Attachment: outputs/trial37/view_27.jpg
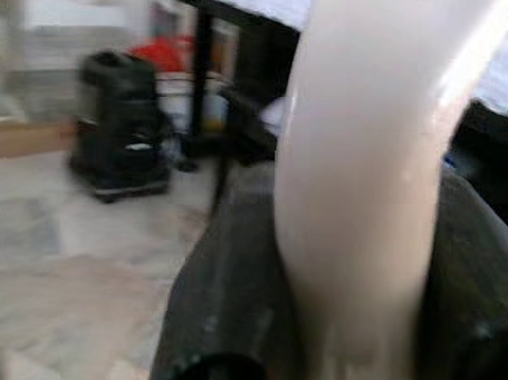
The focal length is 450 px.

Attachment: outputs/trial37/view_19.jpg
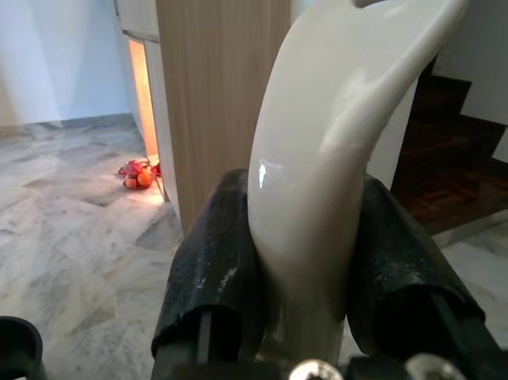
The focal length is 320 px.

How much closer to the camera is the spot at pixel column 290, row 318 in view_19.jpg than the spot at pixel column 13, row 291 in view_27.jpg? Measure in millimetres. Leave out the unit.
994
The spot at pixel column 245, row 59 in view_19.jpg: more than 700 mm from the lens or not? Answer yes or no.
Yes.
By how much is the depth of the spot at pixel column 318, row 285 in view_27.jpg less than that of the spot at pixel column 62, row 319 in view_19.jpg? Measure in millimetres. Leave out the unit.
944
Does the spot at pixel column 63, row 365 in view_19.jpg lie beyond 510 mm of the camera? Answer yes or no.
Yes.
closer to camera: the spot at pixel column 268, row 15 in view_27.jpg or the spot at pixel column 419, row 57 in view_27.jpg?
spot at pixel column 419, row 57 in view_27.jpg
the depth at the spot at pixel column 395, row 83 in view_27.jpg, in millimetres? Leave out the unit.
83
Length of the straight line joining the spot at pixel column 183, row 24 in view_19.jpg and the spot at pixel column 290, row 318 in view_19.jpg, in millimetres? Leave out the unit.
1059
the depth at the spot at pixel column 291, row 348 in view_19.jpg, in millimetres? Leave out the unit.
68
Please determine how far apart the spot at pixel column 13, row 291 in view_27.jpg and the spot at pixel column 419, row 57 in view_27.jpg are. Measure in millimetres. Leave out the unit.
1162
